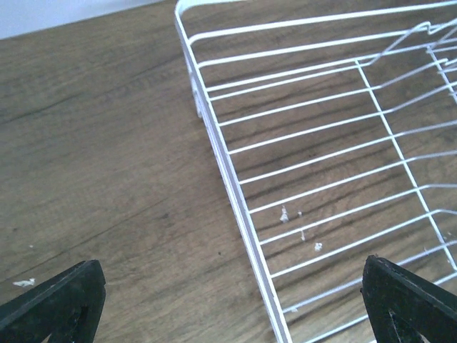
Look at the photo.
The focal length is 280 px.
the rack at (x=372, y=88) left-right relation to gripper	right
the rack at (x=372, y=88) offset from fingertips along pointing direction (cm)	29
